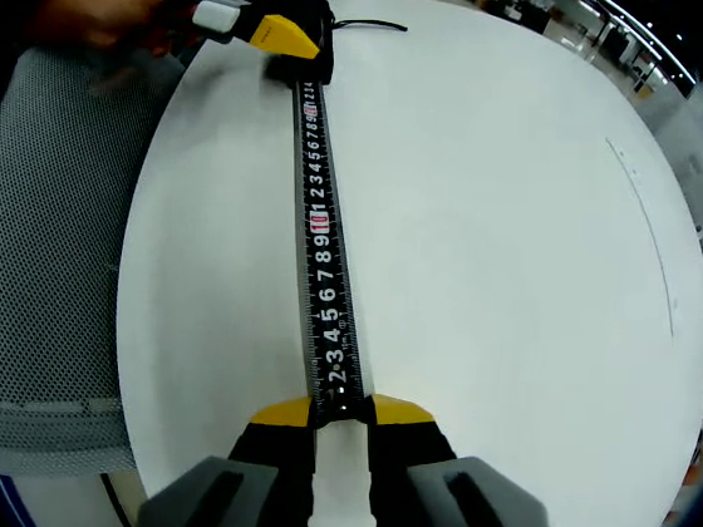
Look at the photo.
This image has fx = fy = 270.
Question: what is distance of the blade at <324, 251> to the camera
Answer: about 134 mm

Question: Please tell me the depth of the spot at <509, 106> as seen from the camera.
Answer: about 209 mm

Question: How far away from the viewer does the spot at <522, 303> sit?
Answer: about 144 mm

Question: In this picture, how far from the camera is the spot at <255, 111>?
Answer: about 188 mm

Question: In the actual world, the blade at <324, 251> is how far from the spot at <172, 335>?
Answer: about 107 mm

